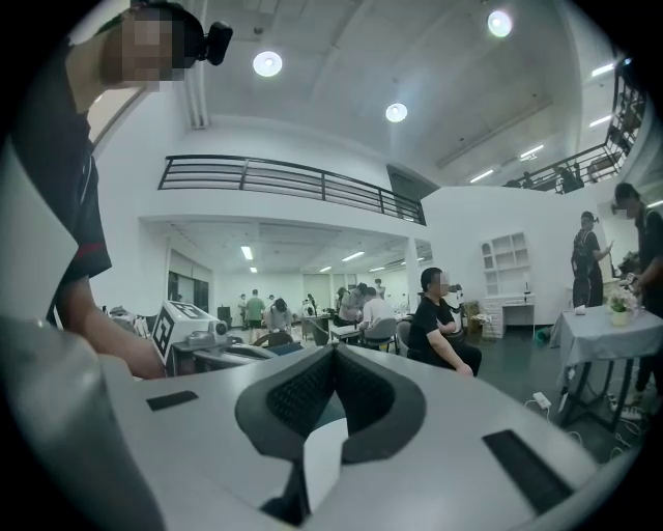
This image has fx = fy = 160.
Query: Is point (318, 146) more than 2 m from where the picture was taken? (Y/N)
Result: Y
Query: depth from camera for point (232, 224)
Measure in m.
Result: 3.12 m from the camera.
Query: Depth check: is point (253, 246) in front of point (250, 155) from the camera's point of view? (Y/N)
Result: N
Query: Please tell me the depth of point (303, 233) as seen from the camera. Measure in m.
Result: It's about 3.96 m away.
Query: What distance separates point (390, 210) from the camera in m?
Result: Point (390, 210) sits about 4.14 m away.
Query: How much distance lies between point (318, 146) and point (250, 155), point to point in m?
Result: That's roughly 1.87 m.
